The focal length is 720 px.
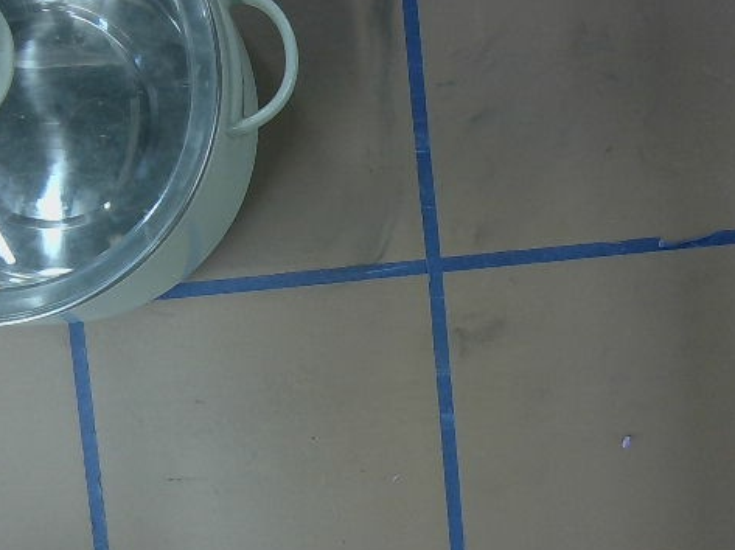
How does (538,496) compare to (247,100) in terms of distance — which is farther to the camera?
(538,496)

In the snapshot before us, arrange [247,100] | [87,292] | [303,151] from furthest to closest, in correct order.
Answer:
[303,151] → [247,100] → [87,292]

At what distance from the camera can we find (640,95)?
48.2cm

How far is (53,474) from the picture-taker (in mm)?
482

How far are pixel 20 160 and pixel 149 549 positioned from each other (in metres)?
0.268

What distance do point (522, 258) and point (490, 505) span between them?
0.171 m

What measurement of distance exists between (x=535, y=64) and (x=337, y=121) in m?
0.136

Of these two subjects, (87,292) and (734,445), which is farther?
(734,445)

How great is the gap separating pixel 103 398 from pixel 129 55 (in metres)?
0.223

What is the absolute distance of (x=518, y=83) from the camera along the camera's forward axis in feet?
1.577

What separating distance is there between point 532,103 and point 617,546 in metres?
0.308

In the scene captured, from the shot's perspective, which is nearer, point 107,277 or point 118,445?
point 107,277

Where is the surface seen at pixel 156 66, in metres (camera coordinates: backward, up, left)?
(-0.408, 0.117, 0.119)

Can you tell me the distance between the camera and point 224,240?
1.573ft

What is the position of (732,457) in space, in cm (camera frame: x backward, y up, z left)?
(-49.0, -12.6, -25.2)

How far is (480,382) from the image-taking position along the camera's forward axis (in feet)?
1.592

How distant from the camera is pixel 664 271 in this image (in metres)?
0.485

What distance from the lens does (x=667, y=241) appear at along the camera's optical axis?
0.485 metres

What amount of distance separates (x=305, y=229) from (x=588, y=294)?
195mm

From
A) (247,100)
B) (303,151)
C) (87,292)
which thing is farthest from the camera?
(303,151)

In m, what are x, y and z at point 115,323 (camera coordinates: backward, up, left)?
(-0.480, -0.033, 0.169)

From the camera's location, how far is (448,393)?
0.485 m

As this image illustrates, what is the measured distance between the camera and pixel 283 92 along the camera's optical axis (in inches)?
14.13
